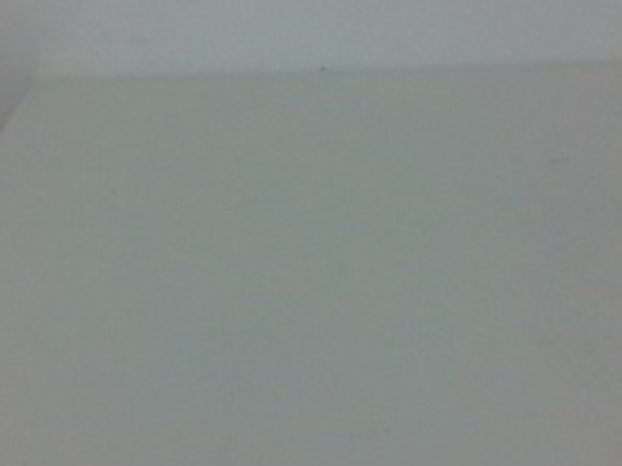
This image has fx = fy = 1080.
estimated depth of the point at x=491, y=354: 392 millimetres
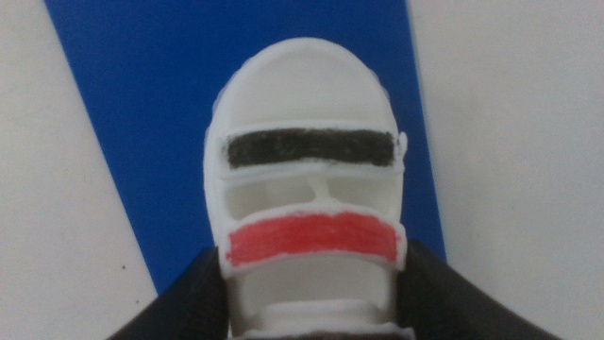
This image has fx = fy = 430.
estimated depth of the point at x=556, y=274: 151 millimetres
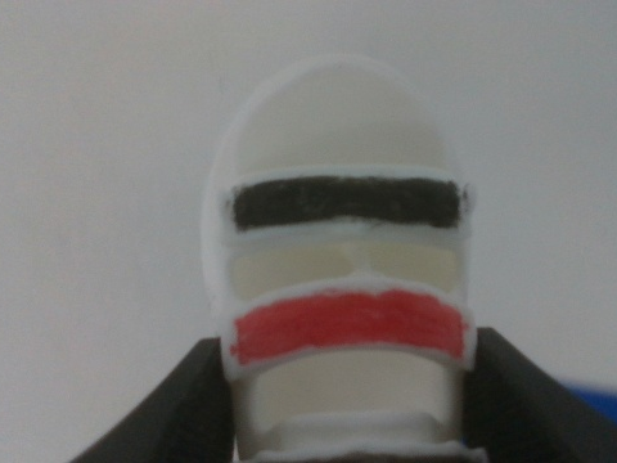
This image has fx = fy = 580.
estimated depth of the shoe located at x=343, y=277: 96 millimetres
